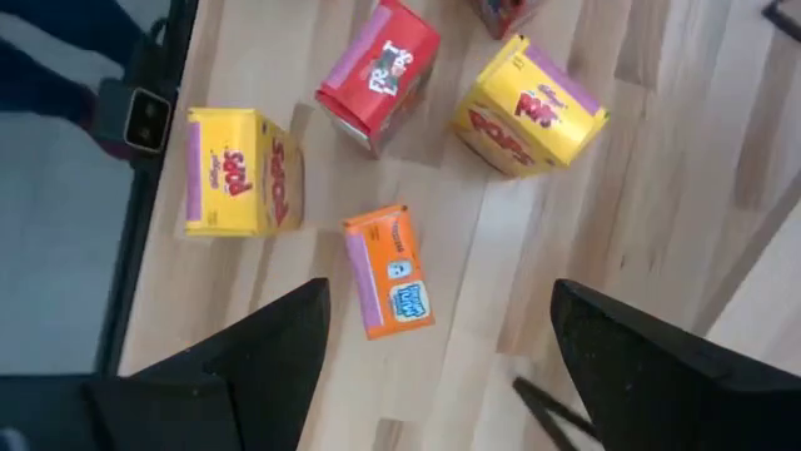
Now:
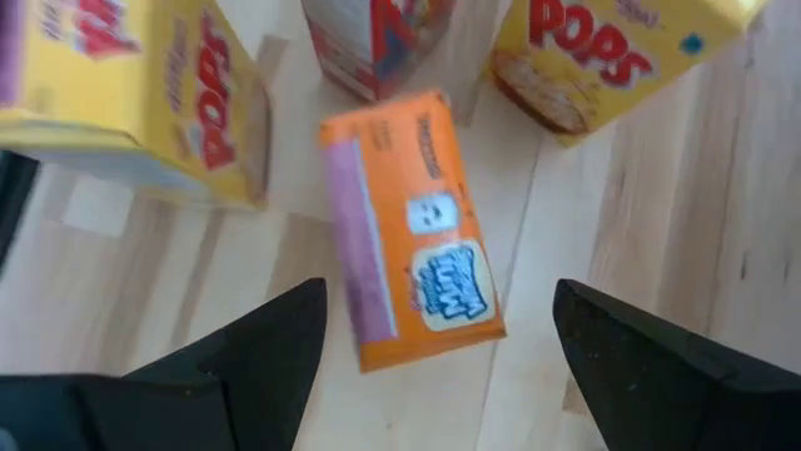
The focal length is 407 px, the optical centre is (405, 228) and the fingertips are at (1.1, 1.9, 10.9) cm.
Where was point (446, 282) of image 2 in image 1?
[406, 300]
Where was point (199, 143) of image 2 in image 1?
[274, 213]
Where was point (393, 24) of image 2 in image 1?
[383, 131]
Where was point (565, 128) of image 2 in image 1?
[502, 171]
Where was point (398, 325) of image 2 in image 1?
[383, 319]
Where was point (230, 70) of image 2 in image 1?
[284, 158]
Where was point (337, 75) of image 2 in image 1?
[347, 138]
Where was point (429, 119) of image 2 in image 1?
[398, 224]
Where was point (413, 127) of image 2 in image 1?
[390, 227]
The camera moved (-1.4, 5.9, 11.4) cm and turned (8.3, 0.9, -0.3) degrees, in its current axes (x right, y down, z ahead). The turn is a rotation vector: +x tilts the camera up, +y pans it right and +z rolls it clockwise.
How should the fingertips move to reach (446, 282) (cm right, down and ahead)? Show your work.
Match in image 1: (406, 300)
Lens distortion: small
Without the rotation = (406, 300) rotated by (-8.3, -0.9, 0.3) degrees = (399, 363)
Disparity in y = 363 - 282 = 81 px
Pixels from centre = 363 - 228 = 135 px
Depth = (focal length * move down - pixels from centre * move ahead) / disparity = (407 * 5.9 - 135 * 11.4) / 81 = (2401.3 - 1539) / 81 = 862.3 / 81 = 10.6 cm
Right of the camera = (x - centre x) * depth / focal length = (446 - 405) * 10.6 / 407 = 1.1 cm
Down from the camera = (y - centre y) * depth / focal length = (282 - 228) * 10.6 / 407 = 1.4 cm
From the fingertips = (right, down, depth) - fingertips = (1.1, 1.4, 10.6) - (1.1, 1.9, 10.9) = (0.0, -0.5, -0.3) cm
If I closed now, would that point be between the fingertips? yes
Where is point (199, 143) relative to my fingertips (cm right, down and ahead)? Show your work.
Match in image 1: (274, 213)
Lens distortion: small
Without the rotation = (274, 213) rotated by (-8.3, -0.9, 0.3) degrees = (266, 272)
Disparity in y = 272 - 143 = 129 px
Pixels from centre = 272 - 228 = 44 px
Depth = (focal length * move down - pixels from centre * move ahead) / disparity = (407 * 5.9 - 44 * 11.4) / 129 = (2401.3 - 501.6) / 129 = 1899.7 / 129 = 14.7 cm
Right of the camera = (x - centre x) * depth / focal length = (199 - 405) * 14.7 / 407 = -7.4 cm
Down from the camera = (y - centre y) * depth / focal length = (143 - 228) * 14.7 / 407 = -3.1 cm
From the fingertips = (right, down, depth) - fingertips = (-7.4, -3.1, 14.7) - (1.1, 1.9, 10.9) = (-8.5, -5.0, 3.8) cm
If I closed now, would that point be between the fingertips? no
